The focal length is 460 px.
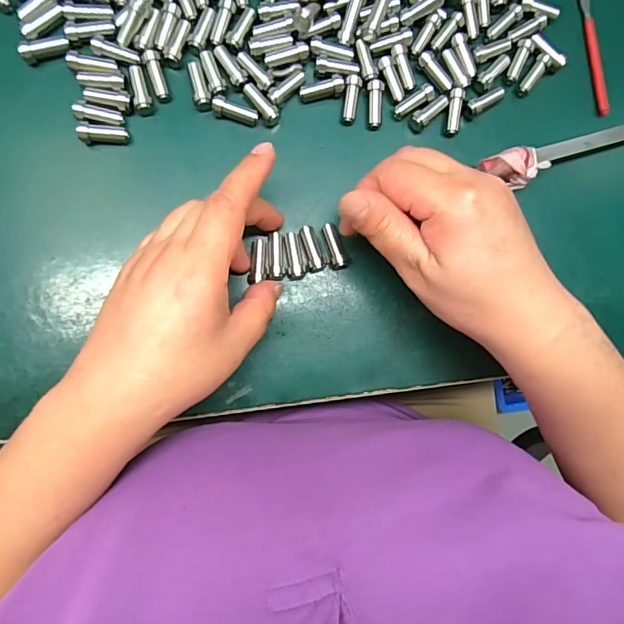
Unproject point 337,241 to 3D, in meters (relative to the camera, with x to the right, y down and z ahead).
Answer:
(0.015, -0.042, 0.277)

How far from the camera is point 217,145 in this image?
28.3 centimetres

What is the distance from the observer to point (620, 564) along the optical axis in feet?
0.605

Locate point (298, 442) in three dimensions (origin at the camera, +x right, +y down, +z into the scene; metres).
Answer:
(-0.007, 0.070, 0.249)

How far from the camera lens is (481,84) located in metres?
0.290

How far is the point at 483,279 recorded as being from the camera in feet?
0.697

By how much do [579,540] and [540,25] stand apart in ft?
0.976

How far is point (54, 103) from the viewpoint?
273 mm

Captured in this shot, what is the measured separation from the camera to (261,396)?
27.5 cm

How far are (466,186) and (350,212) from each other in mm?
54

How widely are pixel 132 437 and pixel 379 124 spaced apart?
22.5 centimetres

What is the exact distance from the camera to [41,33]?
0.263m

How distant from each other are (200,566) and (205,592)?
0.41 inches

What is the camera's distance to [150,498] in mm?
212

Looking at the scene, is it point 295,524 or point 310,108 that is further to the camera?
point 310,108

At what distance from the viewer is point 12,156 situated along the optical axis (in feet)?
0.879

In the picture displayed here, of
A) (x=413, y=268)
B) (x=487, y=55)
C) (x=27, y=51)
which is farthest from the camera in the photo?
(x=487, y=55)

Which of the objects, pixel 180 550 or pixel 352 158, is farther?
pixel 352 158

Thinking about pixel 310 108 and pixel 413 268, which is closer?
pixel 413 268

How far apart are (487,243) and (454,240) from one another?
0.049ft

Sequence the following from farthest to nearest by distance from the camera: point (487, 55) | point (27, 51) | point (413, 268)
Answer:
point (487, 55)
point (27, 51)
point (413, 268)

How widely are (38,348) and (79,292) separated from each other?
1.50 inches

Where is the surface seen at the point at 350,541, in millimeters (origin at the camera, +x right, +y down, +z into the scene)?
(16, 96, 194)
